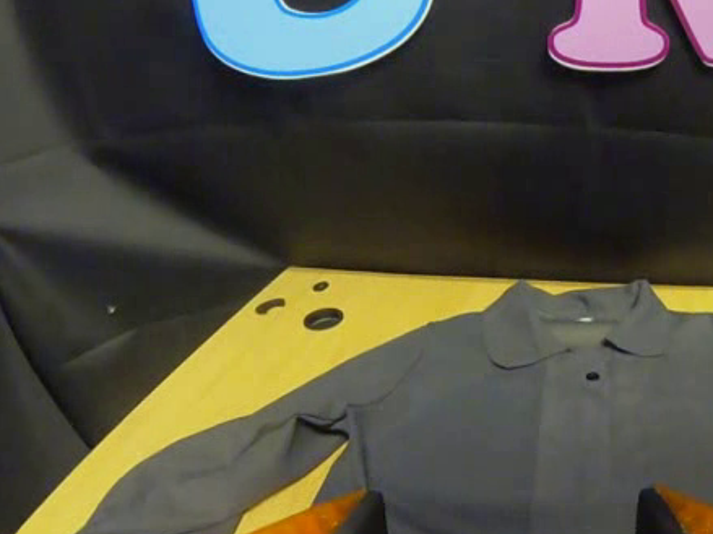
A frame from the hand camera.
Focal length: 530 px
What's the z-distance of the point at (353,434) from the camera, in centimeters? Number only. 43.8
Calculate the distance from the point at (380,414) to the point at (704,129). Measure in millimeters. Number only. 455
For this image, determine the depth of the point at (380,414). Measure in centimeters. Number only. 46.8
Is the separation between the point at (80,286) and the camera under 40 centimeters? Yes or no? no
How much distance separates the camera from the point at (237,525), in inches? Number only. 15.4
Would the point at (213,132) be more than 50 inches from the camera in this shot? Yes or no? no
